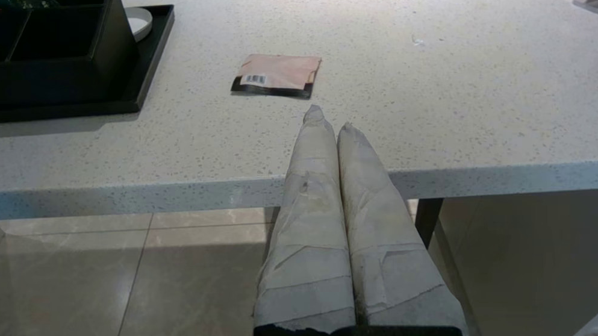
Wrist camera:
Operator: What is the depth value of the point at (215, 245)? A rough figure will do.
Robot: 132 centimetres
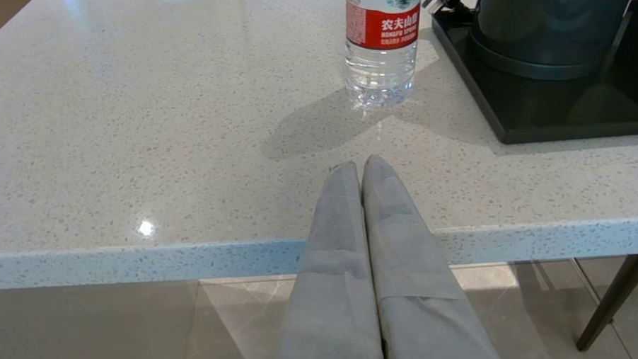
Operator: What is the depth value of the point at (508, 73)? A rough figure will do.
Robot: 44 centimetres
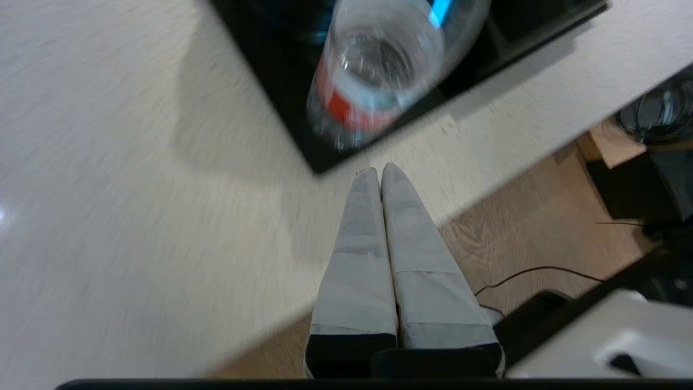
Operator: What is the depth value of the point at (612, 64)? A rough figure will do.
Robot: 40 centimetres
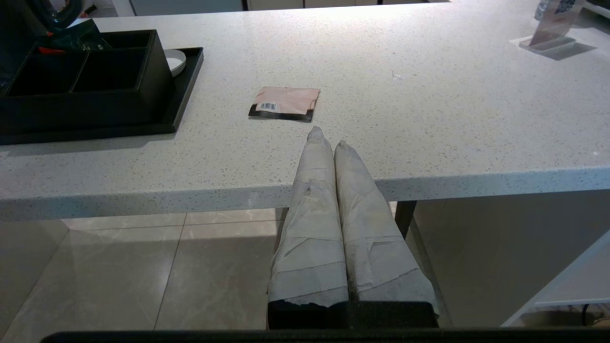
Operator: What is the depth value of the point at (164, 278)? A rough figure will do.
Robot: 119 centimetres
